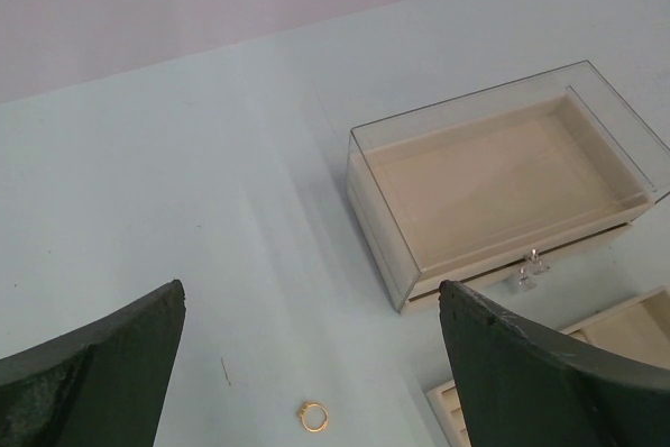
Operator: To approach the beige tray at (631, 330), should a gripper at the image's centre head left or right in the picture?
Robot: Right.
Operator: To remove the part of the beige tray at (631, 330) from the shot by discarding one half, left or right, which half goes?
Robot: Right.
